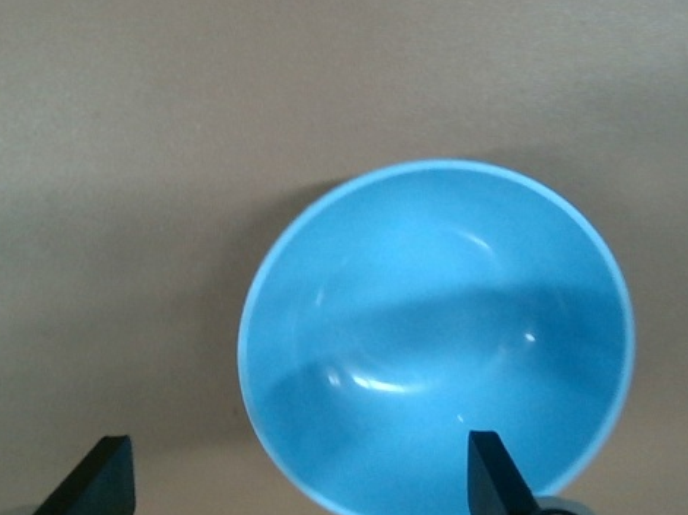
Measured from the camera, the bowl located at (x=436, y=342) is 236mm away.
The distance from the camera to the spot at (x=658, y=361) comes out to 255mm.
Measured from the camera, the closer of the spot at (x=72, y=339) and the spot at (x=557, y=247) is the spot at (x=557, y=247).
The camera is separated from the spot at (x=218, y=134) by 229mm.
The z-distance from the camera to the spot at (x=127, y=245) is 237mm.
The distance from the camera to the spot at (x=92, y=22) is 218mm.
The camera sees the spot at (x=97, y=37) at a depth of 220mm.
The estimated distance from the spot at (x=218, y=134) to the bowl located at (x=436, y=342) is 123mm.
